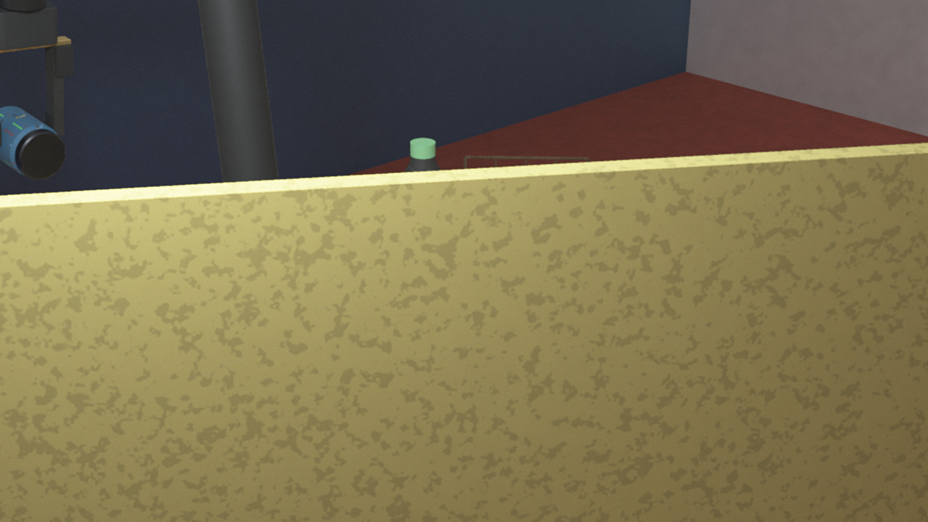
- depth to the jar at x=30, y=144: 1.8 m
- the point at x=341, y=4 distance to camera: 4.6 m
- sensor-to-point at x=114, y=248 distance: 1.0 m
